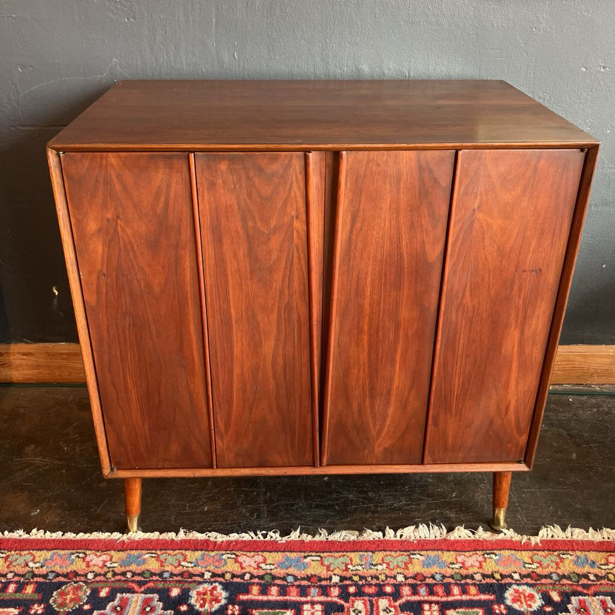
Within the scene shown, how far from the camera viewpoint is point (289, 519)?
5.40 ft

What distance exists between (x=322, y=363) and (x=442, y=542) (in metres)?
0.56

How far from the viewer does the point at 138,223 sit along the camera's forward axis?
1.23 m

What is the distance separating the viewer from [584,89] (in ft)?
5.68

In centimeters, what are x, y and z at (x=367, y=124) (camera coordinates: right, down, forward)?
(12, -35, 127)

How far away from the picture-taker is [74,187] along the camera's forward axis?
119 centimetres

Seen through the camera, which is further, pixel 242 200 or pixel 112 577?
pixel 112 577

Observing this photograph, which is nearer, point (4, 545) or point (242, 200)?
point (242, 200)

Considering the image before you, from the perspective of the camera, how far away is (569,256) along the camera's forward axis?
1294mm

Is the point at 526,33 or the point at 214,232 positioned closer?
the point at 214,232

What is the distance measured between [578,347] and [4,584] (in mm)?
1712

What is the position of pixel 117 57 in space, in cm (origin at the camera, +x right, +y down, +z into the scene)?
(-48, -63, 167)

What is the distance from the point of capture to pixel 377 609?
1417 millimetres

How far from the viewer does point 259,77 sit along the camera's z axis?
1.70 meters

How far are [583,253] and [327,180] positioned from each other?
1.07m

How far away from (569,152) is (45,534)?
4.69ft

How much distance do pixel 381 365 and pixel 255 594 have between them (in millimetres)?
575

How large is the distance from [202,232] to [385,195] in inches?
13.8

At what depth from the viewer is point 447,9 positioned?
163 centimetres

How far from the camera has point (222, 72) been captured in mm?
1691

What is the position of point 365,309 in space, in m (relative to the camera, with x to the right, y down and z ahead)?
(0.12, 0.00, 1.34)
